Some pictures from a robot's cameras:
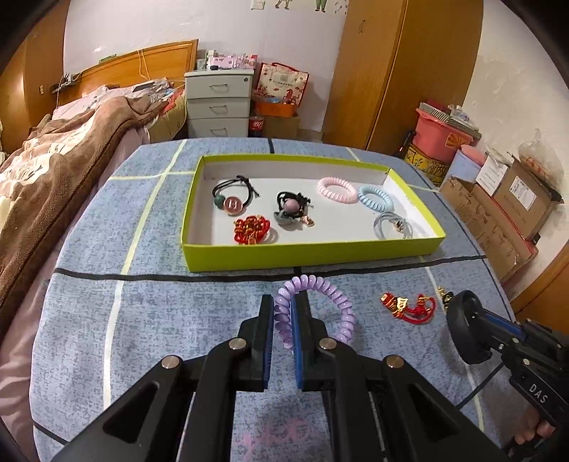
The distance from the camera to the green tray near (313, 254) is 0.174 metres.
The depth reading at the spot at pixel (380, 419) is 0.050 metres.
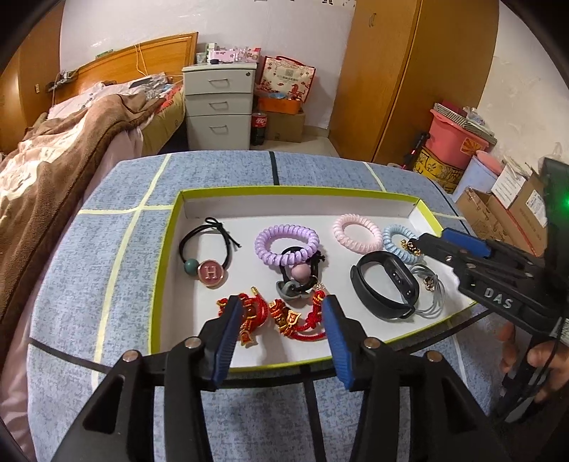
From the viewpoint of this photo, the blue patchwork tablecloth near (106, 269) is 0.149 metres away.
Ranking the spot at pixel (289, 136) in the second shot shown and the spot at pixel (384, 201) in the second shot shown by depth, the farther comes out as the spot at pixel (289, 136) in the second shot shown.
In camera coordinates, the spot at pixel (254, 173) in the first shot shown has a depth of 0.268 metres.
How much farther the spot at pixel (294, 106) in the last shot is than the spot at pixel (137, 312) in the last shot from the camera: 1.108 metres.
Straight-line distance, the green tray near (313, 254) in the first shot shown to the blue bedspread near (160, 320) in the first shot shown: 0.130 metres.
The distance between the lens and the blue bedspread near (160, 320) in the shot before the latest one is 0.138 metres.
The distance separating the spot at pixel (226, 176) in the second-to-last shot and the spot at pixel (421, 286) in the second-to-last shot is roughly 0.260 metres.
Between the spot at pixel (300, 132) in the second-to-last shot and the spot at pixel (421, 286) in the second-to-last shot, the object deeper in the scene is the spot at pixel (300, 132) in the second-to-last shot.
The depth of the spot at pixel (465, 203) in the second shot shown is 0.515 metres.
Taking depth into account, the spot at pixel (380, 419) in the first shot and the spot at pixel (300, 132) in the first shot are 1.881 metres apart.
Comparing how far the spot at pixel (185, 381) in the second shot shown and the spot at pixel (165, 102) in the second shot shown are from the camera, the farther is the spot at pixel (165, 102) in the second shot shown.
